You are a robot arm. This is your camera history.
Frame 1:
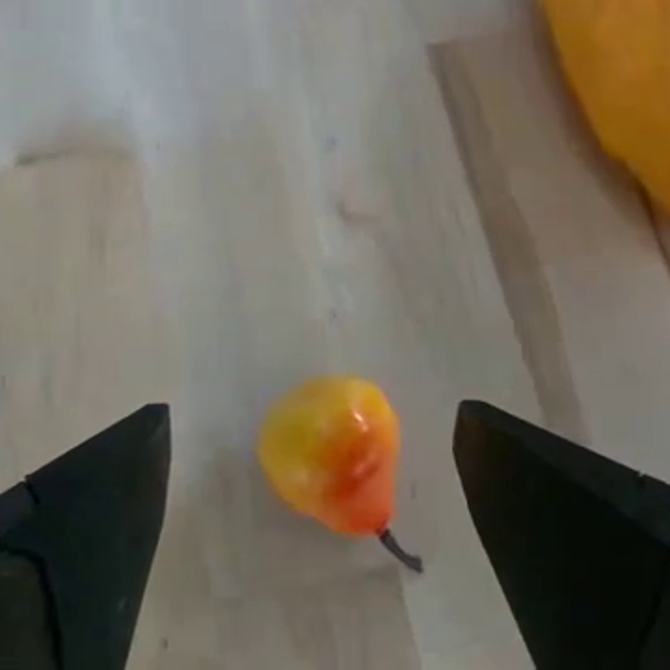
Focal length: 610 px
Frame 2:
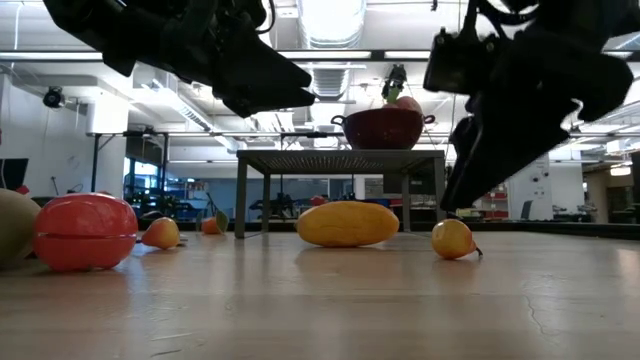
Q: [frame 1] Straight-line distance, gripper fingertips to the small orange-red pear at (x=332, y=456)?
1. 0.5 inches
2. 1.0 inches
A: 1
